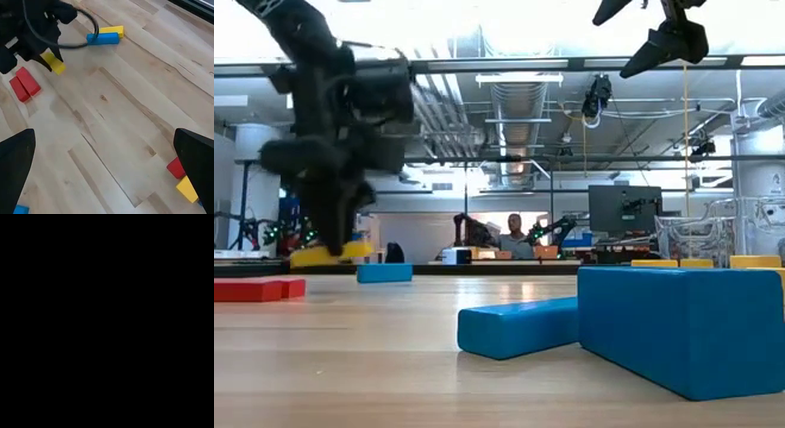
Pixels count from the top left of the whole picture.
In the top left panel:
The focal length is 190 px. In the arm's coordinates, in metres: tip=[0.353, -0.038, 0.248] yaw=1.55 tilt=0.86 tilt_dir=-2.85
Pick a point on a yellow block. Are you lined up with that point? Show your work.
Yellow block: pixel (186, 189)
Going straight down, the gripper lands at: (149, 178)
Gap right in the picture ≈ 0.052 m
Gap up in the picture ≈ -0.020 m
Picture right, in the arm's axes = (cos(yaw), sin(yaw)) = (cos(1.55), sin(1.55)) = (0.021, 1.000)
Picture up, in the arm's axes = (-sin(yaw), cos(yaw)) = (-1.000, 0.021)
Move = gap right * picture right + gap up * picture up = 0.052 * (0.021, 1.000) + (-0.020) * (-1.000, 0.021) = (0.021, 0.052) m
Target = tip + move = (0.353, -0.038) + (0.021, 0.052) = (0.374, 0.014) m
Length of the move = sqrt(0.021^2 + 0.052^2) = 0.056 m
Lined up (within 0.02 m)? 0.056 >= 0.02, so no
